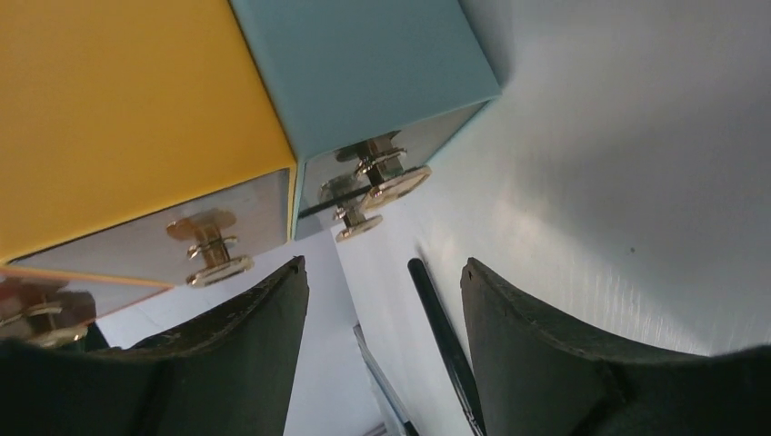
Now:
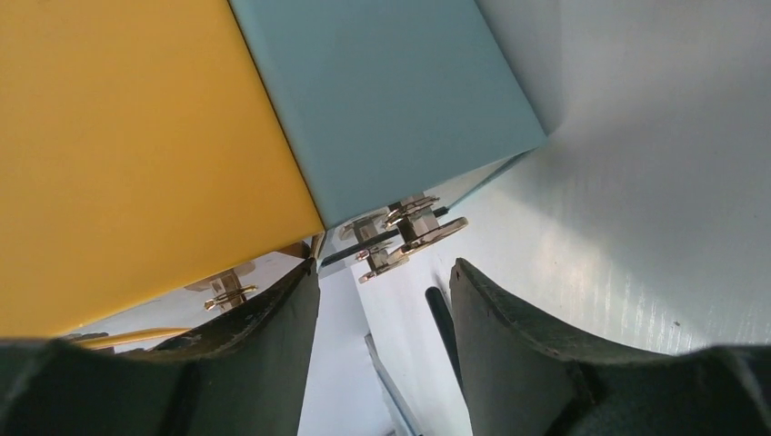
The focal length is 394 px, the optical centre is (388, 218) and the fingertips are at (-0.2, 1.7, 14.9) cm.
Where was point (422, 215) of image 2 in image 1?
[389, 165]
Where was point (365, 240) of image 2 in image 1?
[339, 195]
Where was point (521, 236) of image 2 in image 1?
[484, 191]
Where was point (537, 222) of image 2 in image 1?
[496, 175]
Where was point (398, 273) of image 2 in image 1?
[377, 237]
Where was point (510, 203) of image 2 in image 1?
[471, 161]
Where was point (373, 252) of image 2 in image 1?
[349, 212]
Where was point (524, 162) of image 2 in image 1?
[481, 116]
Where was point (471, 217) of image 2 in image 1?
[434, 168]
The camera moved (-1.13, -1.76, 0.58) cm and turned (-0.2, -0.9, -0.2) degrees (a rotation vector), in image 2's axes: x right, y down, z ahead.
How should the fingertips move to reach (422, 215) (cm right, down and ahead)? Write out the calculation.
In image 1: (389, 165)
Lens distortion: small
Corrected for the turn = (389, 165) rotated by (0.2, 0.9, 0.2) degrees = (395, 164)
Shift in y = 164 − 215 = -51 px
Pixels from centre = 164 − 218 = -54 px
Depth = (focal length × move down − pixels from centre × move ahead) ÷ shift = (394 × (-1.76) − (-54) × 0.58) ÷ (-51) = (-693.44 − (-31.32)) ÷ (-51) = -662.12 ÷ (-51) = 13.0 cm
Right of the camera = (x − centre x) × depth ÷ focal length = (422 − 388) × 13.0 ÷ 394 = 1.1 cm
Down from the camera = (y − centre y) × depth ÷ focal length = (215 − 218) × 13.0 ÷ 394 = -0.1 cm
Offset = (right, down, depth) − fingertips = (1.1, -0.1, 13.0) − (-0.2, 1.7, 14.9) = (1.3, -1.8, -1.9) cm
Would closing now pinch that exact spot? no
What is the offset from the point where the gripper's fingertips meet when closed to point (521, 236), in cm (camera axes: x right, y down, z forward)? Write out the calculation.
In image 1: (484, 191)
Lens distortion: small
Corrected for the turn = (484, 191) rotated by (0.2, 0.9, 0.2) degrees = (491, 190)
Shift in y = 190 − 236 = -46 px
Pixels from centre = 190 − 218 = -28 px
Depth = (focal length × move down − pixels from centre × move ahead) ÷ shift = (394 × (-1.76) − (-28) × 0.58) ÷ (-46) = (-693.44 − (-16.24)) ÷ (-46) = -677.2 ÷ (-46) = 14.7 cm
Right of the camera = (x − centre x) × depth ÷ focal length = (521 − 388) × 14.7 ÷ 394 = 5.0 cm
Down from the camera = (y − centre y) × depth ÷ focal length = (236 − 218) × 14.7 ÷ 394 = 0.7 cm
Offset = (right, down, depth) − fingertips = (5.0, 0.7, 14.7) − (-0.2, 1.7, 14.9) = (5.2, -1.0, -0.2) cm
Would closing now pinch that exact spot? no
